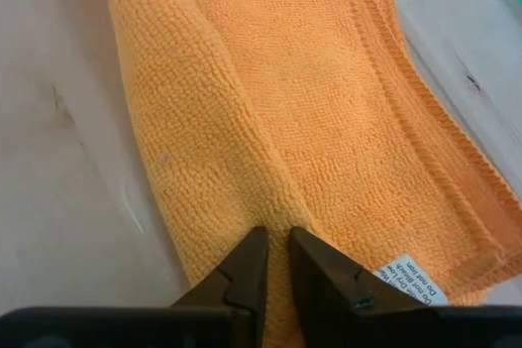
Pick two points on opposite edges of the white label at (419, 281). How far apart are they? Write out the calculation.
True size ~ 2.5 cm
Edge pixels: (388, 264), (445, 296)
Size in pixels = sqrt((445 - 388)**2 + (296 - 264)**2) = 65 px
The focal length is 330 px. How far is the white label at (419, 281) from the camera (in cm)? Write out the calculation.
Distance from the camera = focal length * true size / size in pixels = 330 * 2.5 / 65 = 12.7 cm
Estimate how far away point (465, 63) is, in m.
0.165
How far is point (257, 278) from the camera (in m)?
0.071
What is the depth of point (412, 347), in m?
0.041
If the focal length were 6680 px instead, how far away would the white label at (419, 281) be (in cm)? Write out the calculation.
Distance from the camera = focal length * true size / size in pixels = 6680 * 2.5 / 65 = 256.9 cm
